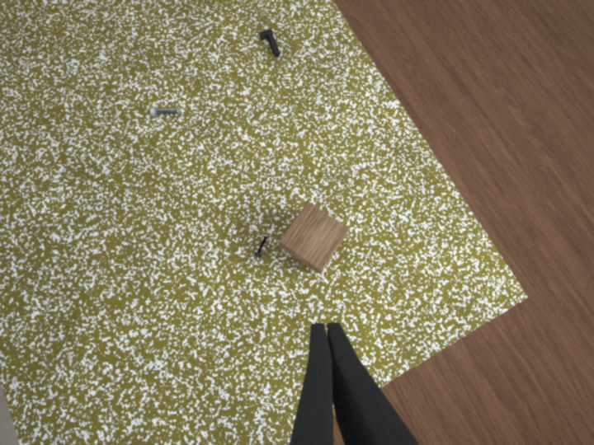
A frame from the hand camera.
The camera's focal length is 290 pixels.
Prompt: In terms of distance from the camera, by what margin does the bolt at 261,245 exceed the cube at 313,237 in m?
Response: Approximately 0.041 m

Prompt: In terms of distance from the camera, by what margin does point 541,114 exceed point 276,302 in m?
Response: Approximately 1.100 m

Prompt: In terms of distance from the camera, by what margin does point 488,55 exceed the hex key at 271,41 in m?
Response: Approximately 1.106 m

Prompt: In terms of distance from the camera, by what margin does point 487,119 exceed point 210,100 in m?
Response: Approximately 1.043 m

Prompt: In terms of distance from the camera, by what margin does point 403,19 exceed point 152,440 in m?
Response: Approximately 1.219 m

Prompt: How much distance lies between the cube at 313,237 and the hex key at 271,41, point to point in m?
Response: Approximately 0.260 m

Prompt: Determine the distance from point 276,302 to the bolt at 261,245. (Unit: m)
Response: Approximately 0.062 m

